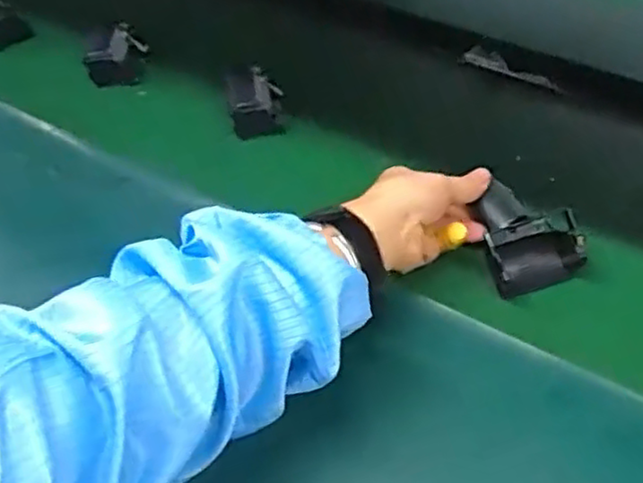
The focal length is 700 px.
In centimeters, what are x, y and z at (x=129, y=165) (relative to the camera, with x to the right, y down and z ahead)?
(-17.5, -7.0, 67.5)

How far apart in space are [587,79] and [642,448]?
402 mm

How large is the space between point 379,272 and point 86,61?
0.447 metres

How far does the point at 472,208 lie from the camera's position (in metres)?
0.549

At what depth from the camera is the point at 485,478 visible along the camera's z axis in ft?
1.416

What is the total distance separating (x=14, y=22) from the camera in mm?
876

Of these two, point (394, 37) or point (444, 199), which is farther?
point (394, 37)

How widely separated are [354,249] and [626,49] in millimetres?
610

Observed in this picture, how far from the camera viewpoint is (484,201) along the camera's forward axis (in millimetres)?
548

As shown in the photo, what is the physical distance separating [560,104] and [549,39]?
0.754 ft

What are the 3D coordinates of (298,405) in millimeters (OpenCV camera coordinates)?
(-14, 112, 481)

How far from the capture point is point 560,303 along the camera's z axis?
1.695 ft

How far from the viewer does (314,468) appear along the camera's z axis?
456 mm

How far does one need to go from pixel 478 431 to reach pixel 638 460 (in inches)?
4.02

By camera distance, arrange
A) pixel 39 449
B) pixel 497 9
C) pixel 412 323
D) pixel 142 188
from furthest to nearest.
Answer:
pixel 497 9
pixel 142 188
pixel 412 323
pixel 39 449

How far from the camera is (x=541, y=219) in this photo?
1.724 ft

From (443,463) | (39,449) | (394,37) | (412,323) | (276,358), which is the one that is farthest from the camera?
(394,37)

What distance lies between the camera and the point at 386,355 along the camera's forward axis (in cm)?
49.3

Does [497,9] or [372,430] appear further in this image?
[497,9]

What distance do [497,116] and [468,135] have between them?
0.117 ft

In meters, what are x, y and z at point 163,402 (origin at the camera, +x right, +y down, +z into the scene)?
(-0.074, 0.078, 0.344)

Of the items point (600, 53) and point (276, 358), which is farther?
point (600, 53)

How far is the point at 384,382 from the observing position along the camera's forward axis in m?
0.482
